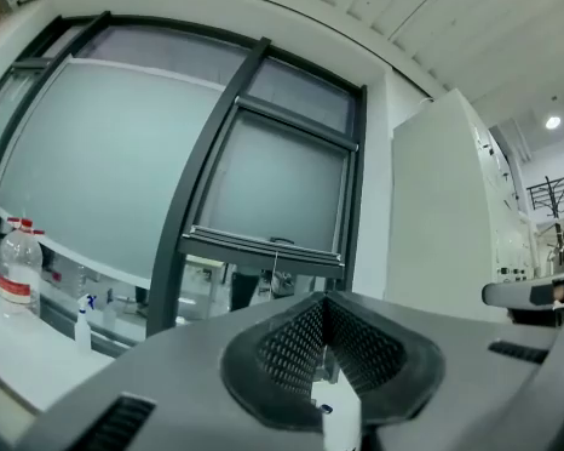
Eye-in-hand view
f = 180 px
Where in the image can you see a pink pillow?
not in frame
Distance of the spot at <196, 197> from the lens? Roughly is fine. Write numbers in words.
eighty-four centimetres
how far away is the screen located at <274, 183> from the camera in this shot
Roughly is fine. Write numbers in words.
one hundred three centimetres
